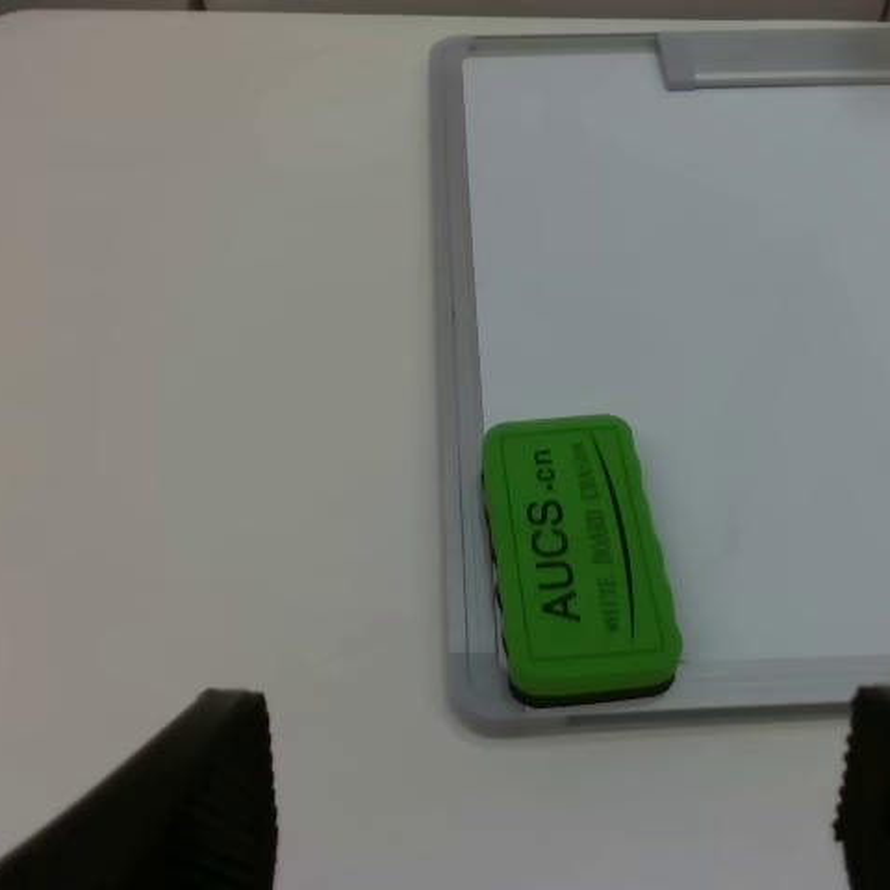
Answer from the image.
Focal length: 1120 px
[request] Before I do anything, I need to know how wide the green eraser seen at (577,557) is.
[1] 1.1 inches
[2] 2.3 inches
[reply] 2
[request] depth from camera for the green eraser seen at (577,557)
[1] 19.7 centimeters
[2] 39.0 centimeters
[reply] 2
